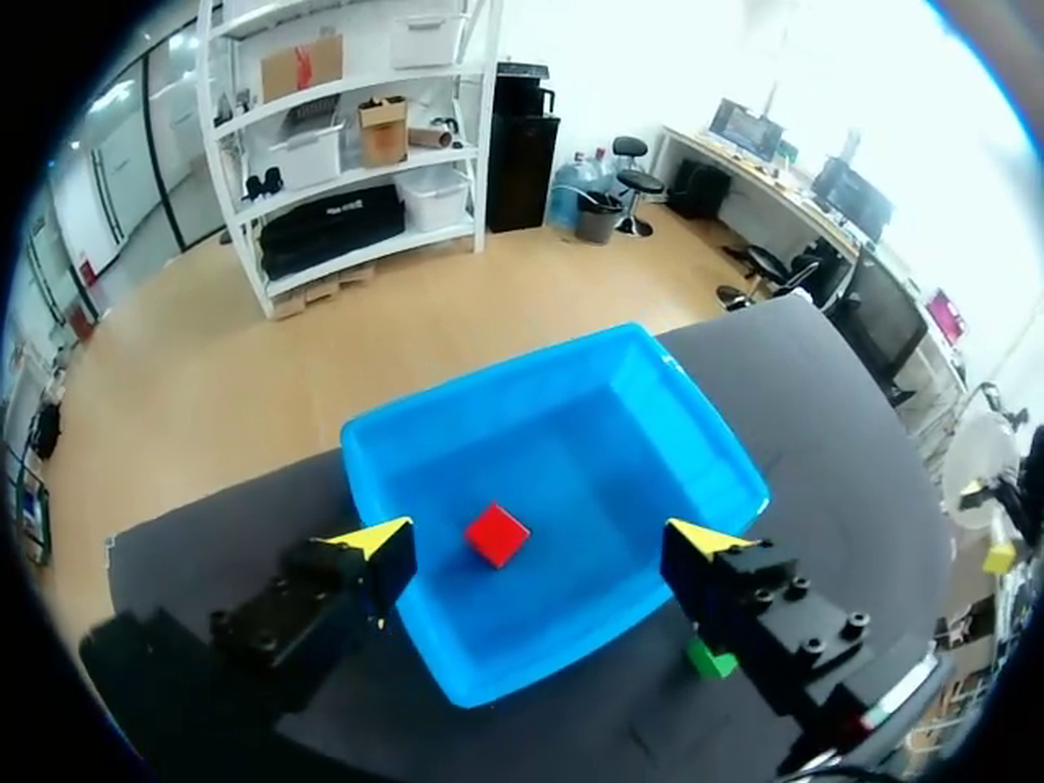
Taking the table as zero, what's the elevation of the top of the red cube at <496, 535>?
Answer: Approximately 3.8 cm
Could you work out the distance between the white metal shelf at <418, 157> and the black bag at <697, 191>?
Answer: Approximately 205.6 cm
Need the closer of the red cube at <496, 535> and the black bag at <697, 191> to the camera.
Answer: The red cube
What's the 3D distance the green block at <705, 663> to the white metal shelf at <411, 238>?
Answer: Approximately 168.0 cm
